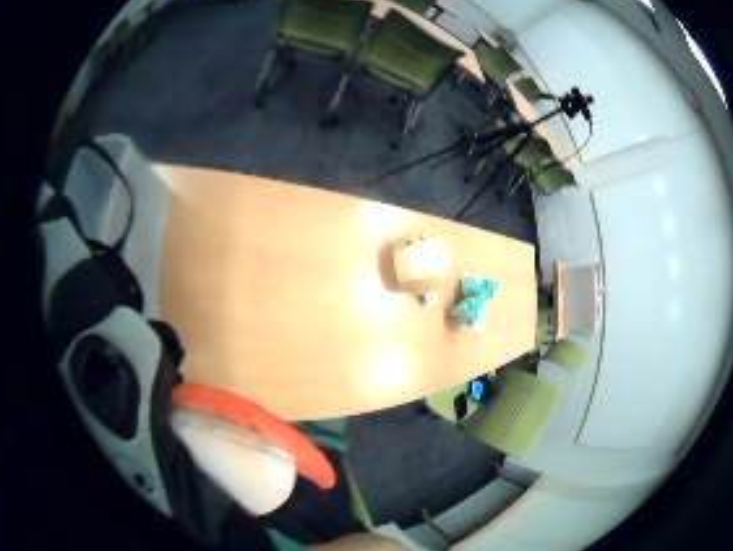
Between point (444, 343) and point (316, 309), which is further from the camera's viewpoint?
point (444, 343)

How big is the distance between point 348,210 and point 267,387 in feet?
1.188

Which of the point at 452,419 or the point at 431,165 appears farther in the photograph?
the point at 431,165

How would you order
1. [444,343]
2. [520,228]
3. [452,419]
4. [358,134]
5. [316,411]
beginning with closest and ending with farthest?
[316,411] < [444,343] < [452,419] < [358,134] < [520,228]

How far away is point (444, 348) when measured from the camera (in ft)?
1.474

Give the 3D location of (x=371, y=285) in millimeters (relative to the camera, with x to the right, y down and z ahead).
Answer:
(10, 21, 386)

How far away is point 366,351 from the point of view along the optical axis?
14.81 inches

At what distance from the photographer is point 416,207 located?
4.360ft

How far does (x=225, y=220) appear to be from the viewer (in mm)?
289

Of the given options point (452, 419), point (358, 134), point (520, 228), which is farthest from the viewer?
point (520, 228)

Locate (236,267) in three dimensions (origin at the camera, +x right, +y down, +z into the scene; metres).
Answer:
(-0.218, -0.011, 0.296)

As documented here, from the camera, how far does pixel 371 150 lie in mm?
1231

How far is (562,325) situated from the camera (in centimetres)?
81.7

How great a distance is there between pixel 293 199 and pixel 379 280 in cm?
22.5

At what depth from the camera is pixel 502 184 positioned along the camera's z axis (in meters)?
1.829

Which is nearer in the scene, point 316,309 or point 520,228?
point 316,309

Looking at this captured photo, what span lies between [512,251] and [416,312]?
0.475 meters

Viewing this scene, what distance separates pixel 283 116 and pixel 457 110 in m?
1.969

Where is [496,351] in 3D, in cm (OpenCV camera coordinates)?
(41.4, 25.1, 53.0)

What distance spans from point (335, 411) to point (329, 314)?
0.198m

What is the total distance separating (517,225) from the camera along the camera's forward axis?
1880 mm

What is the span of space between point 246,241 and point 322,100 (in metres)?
1.480

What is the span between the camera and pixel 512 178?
1.856m
